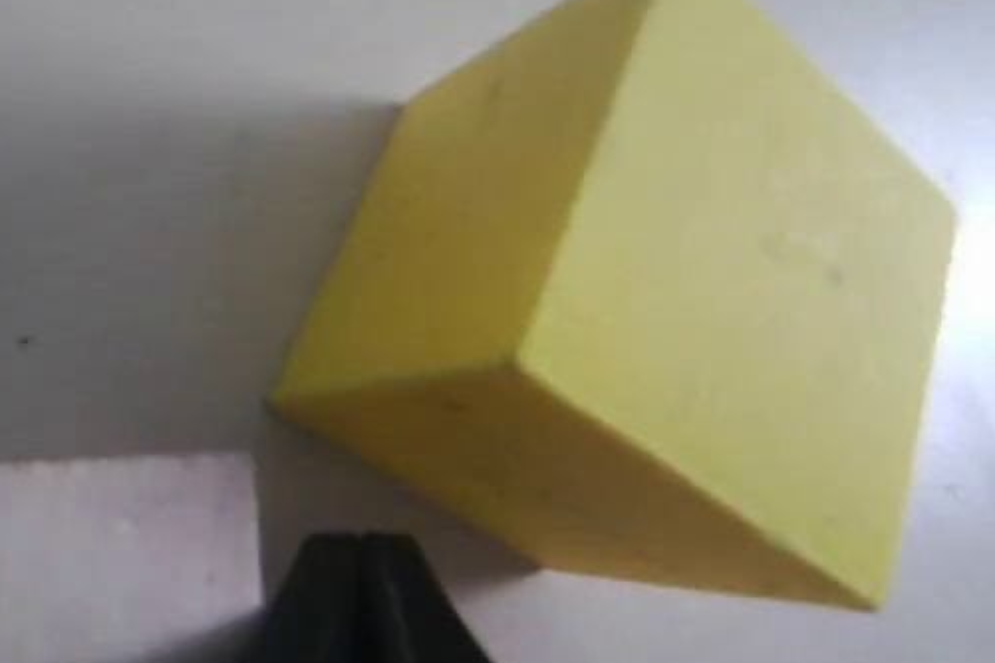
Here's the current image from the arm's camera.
In a straight line, how far is the yellow cube from the fingertips?
1: 7.1 centimetres
2: 4.7 centimetres
Answer: 2
